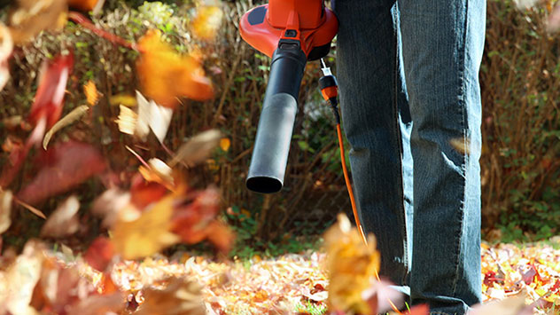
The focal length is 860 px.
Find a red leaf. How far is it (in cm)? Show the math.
Location: (63, 170)
Edge pixels: (19, 198), (96, 149)
Apparent size = √((96 − 19)² + (198 − 149)²) = 91 px
Actual size ≈ 8.5 cm
Distance = focal length × actual size ÷ apparent size = 860 × 8.5 ÷ 91 = 80.3 cm
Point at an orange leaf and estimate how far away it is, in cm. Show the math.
Location: (169, 73)
Edge pixels: (138, 46), (204, 99)
Apparent size = √((204 − 138)² + (99 − 46)²) = 85 px
Actual size ≈ 9.0 cm
Distance = focal length × actual size ÷ apparent size = 860 × 9.0 ÷ 85 = 91.1 cm
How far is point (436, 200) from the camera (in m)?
1.36
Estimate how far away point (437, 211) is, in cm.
135.1
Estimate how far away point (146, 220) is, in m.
0.76
